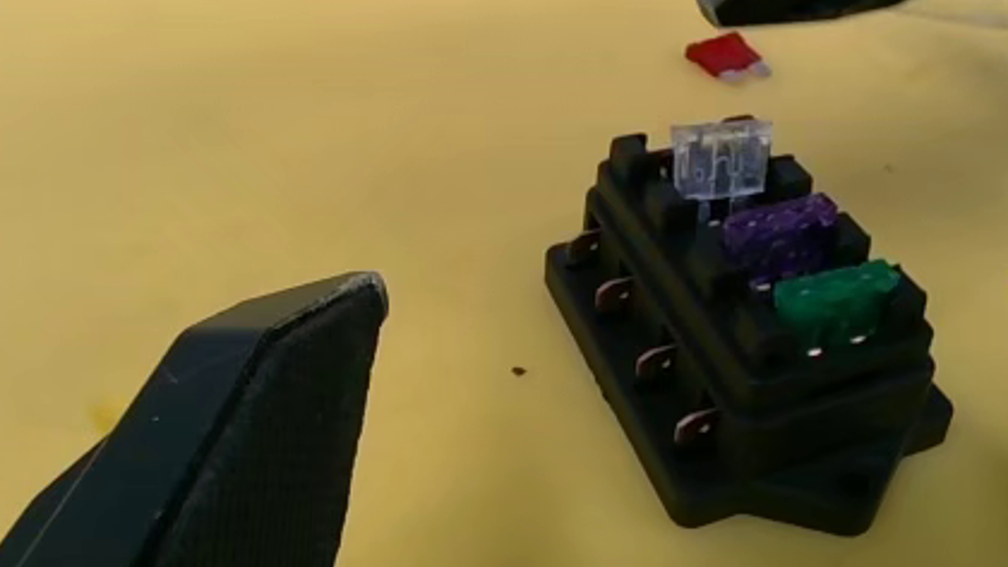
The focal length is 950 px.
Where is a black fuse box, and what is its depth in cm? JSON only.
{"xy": [752, 378], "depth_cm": 14.0}
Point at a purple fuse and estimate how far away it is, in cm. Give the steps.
Pixel: (781, 231)
Edges: (723, 252), (838, 227)
Size in the image = sqrt((838 - 723)^2 + (252 - 227)^2) = 118 px
Real size: about 1.9 cm
Depth = focal length * real size / size in the image = 950 * 1.9 / 118 = 15.3 cm
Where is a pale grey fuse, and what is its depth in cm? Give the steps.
Pixel: (721, 162)
Edges: (674, 163), (770, 157)
Size in the image = sqrt((770 - 674)^2 + (163 - 157)^2) = 96 px
Real size: about 1.7 cm
Depth = focal length * real size / size in the image = 950 * 1.7 / 96 = 16.8 cm
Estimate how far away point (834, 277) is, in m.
0.144
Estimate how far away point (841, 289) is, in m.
0.142
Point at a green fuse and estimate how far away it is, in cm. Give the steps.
Pixel: (841, 294)
Edges: (781, 319), (894, 294)
Size in the image = sqrt((894 - 781)^2 + (319 - 294)^2) = 116 px
Real size: about 1.8 cm
Depth = focal length * real size / size in the image = 950 * 1.8 / 116 = 14.7 cm
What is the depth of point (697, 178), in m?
0.165
